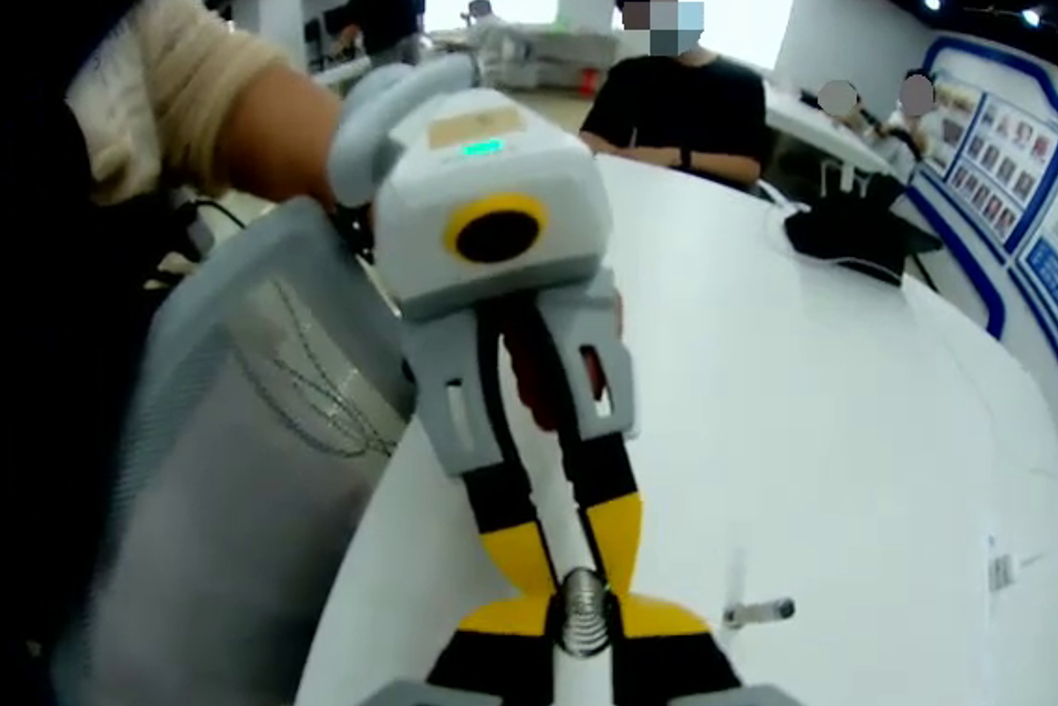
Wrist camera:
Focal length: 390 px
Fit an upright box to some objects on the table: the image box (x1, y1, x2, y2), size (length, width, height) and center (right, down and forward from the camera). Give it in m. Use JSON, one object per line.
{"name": "small metal cylinder", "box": [725, 598, 795, 630], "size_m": [0.014, 0.010, 0.058], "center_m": [0.116, 0.135, 0.146]}

